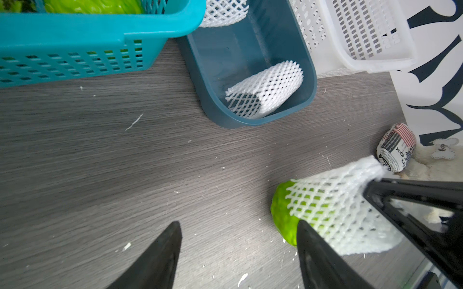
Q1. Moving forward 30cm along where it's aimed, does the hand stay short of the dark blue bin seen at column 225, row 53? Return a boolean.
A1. False

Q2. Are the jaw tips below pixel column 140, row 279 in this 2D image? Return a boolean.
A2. False.

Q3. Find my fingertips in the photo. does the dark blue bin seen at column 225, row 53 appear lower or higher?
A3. The dark blue bin seen at column 225, row 53 is higher in the photo.

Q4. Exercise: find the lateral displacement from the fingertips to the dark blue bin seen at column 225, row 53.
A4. That's 14mm to the left.

